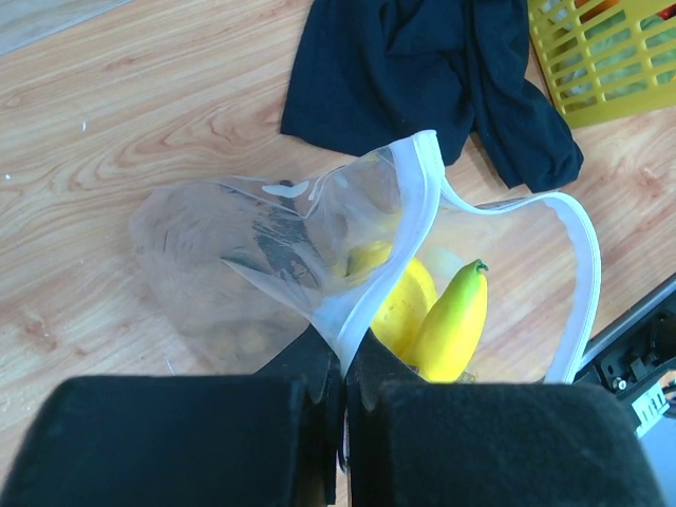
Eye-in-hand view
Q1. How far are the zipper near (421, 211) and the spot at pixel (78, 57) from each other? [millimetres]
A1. Straight line: 332 millimetres.

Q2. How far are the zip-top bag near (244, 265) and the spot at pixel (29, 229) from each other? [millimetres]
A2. Straight line: 159 millimetres.

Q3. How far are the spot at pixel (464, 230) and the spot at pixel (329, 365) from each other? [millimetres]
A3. Straight line: 356 millimetres.

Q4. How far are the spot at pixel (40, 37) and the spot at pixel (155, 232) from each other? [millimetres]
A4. Straight line: 166 millimetres.

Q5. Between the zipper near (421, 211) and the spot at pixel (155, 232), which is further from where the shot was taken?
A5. Probably the spot at pixel (155, 232).

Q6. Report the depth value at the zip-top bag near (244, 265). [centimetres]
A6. 32.9 centimetres or so.

